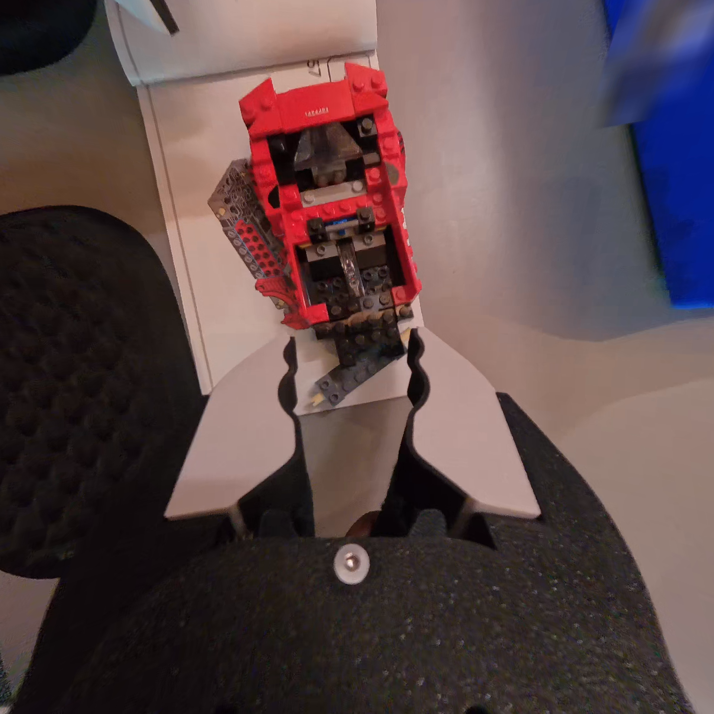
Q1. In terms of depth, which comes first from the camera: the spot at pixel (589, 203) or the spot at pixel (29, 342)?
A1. The spot at pixel (29, 342).

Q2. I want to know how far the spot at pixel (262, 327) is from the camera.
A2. 16.5 centimetres.

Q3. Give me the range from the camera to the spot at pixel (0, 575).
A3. 16.6 centimetres.

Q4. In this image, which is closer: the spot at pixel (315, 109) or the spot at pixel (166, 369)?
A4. The spot at pixel (315, 109).

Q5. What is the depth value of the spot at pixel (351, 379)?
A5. 16.1 centimetres.

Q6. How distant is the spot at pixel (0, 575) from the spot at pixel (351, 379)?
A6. 22.4 centimetres.

